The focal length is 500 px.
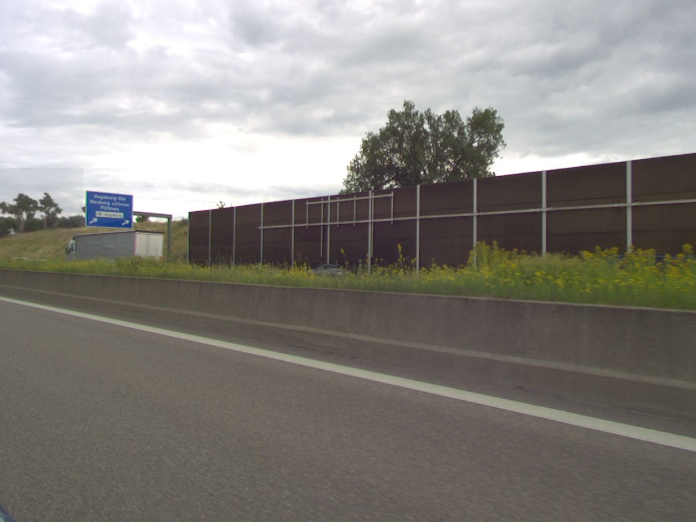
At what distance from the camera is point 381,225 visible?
1609 inches

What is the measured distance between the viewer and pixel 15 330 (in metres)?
10.5

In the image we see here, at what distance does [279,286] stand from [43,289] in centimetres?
1146

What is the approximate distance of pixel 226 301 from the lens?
31.2ft

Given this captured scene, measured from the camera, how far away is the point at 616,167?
1113 inches

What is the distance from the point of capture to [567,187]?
30.2m

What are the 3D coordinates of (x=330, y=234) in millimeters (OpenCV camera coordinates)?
(-1495, -2296, 45042)

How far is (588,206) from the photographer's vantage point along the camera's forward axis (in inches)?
1156

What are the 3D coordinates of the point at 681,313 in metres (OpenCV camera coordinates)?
(3.02, 0.46, 4.42)

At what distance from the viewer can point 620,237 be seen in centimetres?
2811

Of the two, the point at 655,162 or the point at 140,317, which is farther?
the point at 655,162

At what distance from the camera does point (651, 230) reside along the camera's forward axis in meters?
27.0

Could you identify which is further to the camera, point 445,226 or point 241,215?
point 241,215

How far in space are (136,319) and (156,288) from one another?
1.03m

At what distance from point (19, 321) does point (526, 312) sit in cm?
1138

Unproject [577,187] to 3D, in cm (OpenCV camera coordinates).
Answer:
(1401, -439, 2981)

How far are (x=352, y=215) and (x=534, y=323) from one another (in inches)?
1498

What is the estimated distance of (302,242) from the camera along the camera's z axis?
156ft

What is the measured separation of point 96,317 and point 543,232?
26.7m

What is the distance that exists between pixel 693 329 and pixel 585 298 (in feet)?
3.97

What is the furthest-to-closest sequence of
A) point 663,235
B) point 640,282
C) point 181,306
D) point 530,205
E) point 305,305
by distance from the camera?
point 530,205 > point 663,235 > point 181,306 > point 305,305 > point 640,282

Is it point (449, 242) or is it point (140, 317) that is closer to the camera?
point (140, 317)

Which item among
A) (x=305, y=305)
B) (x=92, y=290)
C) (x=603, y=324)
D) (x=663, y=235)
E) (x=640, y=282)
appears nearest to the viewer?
(x=603, y=324)
